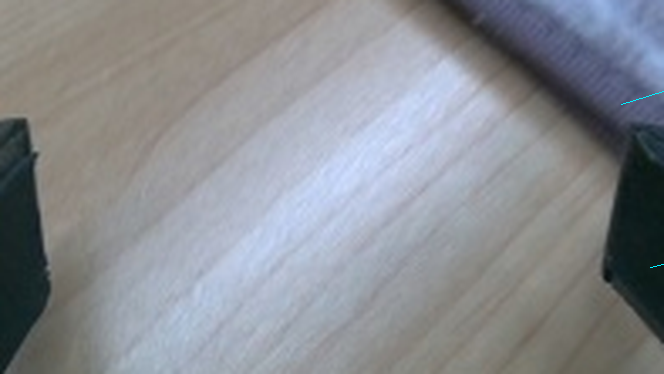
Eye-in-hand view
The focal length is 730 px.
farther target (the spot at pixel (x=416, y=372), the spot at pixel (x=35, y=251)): spot at pixel (x=416, y=372)
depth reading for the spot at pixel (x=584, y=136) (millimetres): 133
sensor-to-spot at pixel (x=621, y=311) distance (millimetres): 120
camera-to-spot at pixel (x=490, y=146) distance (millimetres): 130
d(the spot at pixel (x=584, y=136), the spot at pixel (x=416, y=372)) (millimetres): 53
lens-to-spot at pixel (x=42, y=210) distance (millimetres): 115
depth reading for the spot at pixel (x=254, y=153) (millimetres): 124
